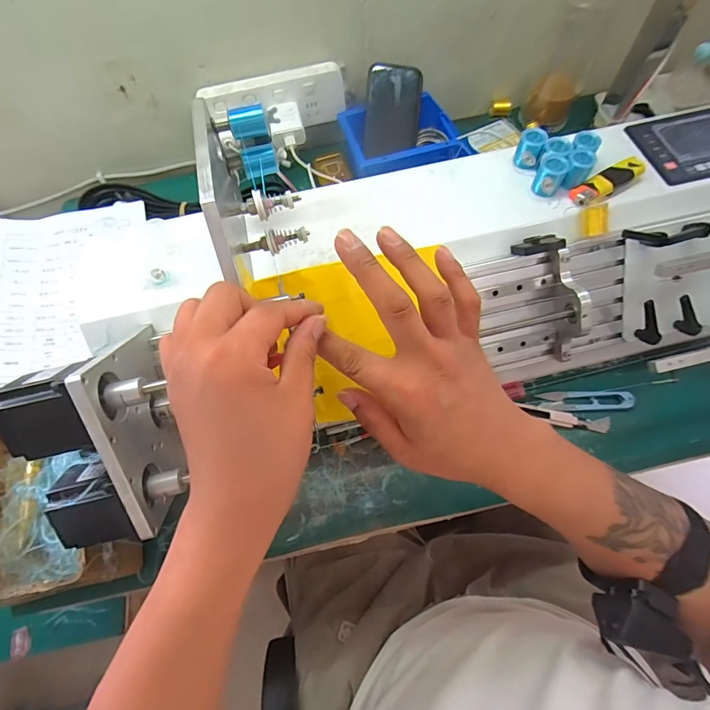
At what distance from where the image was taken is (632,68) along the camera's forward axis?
1.497 feet

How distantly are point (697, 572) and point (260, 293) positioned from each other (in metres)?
0.389

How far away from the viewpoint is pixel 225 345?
0.221 m

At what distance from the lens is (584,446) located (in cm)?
43.7

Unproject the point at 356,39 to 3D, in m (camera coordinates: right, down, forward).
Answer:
(0.001, -0.417, 0.538)

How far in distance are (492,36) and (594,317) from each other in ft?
1.417

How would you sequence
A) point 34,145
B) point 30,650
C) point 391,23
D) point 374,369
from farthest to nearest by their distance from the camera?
point 34,145 → point 391,23 → point 30,650 → point 374,369

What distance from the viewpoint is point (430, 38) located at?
554mm

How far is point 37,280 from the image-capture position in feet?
1.786

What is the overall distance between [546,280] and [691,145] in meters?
0.211

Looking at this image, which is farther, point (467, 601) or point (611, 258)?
point (467, 601)

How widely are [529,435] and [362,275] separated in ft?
0.560

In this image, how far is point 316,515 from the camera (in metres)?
0.420

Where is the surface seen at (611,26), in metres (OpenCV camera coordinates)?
(0.317, -0.406, 0.504)

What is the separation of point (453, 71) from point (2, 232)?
668mm

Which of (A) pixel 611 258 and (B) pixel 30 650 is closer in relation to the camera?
(A) pixel 611 258

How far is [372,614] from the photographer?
494 millimetres

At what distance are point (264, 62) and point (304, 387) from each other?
50.7 centimetres

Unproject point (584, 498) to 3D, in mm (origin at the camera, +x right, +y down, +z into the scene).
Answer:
(164, 102, 291)

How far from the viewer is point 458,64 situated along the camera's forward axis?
59.0cm

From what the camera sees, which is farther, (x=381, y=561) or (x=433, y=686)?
(x=381, y=561)

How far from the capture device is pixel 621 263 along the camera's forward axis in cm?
40.7

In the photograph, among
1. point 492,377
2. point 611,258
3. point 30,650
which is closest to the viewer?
point 492,377
